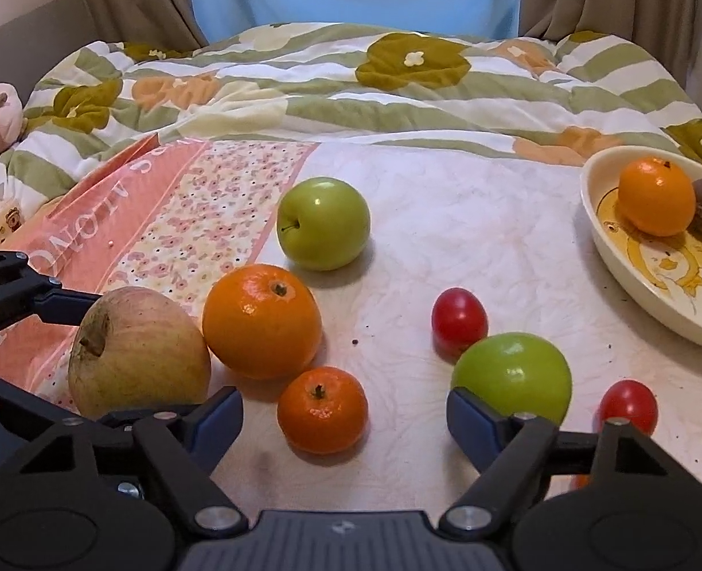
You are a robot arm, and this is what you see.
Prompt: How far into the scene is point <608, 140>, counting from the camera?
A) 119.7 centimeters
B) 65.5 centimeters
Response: B) 65.5 centimeters

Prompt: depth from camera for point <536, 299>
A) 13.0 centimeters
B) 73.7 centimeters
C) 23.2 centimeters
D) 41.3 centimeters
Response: C) 23.2 centimeters

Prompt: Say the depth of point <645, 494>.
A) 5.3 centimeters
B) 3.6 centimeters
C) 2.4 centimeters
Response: A) 5.3 centimeters

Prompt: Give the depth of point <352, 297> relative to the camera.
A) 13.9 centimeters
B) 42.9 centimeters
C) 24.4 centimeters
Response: C) 24.4 centimeters

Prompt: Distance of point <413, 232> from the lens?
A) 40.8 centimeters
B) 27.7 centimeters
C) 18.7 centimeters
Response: B) 27.7 centimeters

